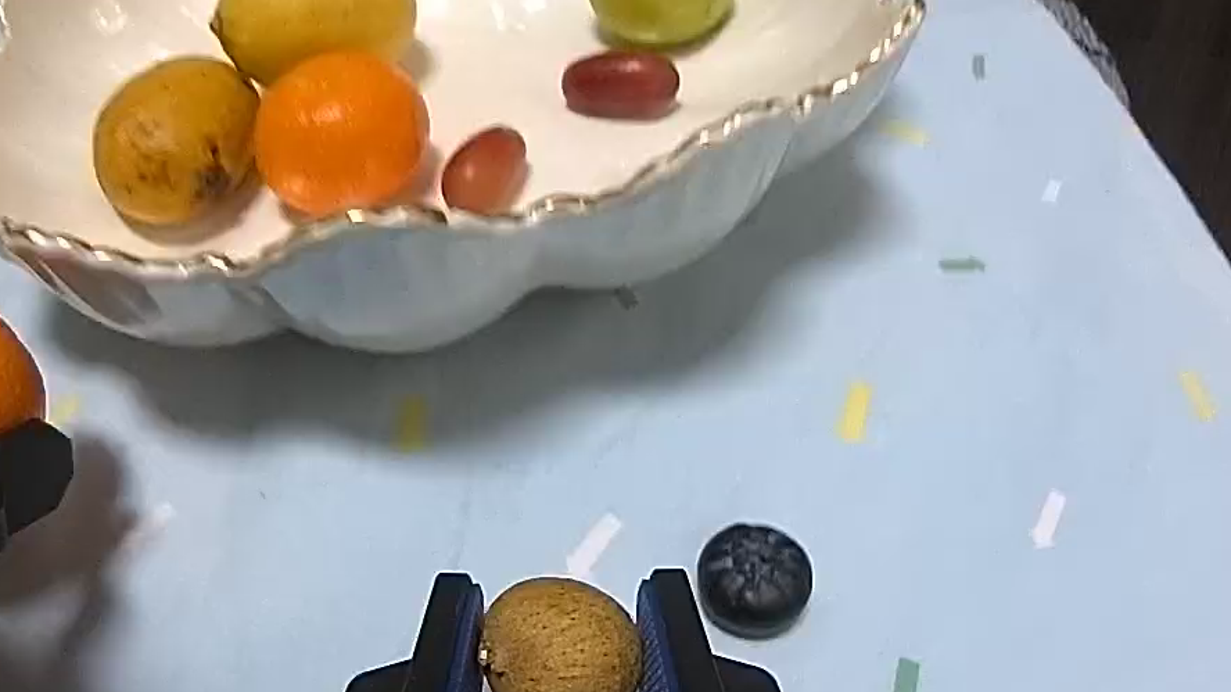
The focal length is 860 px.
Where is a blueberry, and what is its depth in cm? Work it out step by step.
Pixel: (756, 578)
Edges: (755, 524), (755, 635)
Size in the image = 635 - 524 = 111 px
True size ~ 2.0 cm
Distance from the camera = focal length * true size / size in the image = 860 * 2.0 / 111 = 15.5 cm
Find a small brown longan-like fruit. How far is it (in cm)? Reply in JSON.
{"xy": [563, 653], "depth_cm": 10.9}
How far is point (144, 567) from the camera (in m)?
0.163
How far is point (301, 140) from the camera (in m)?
0.197
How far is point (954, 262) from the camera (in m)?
0.203
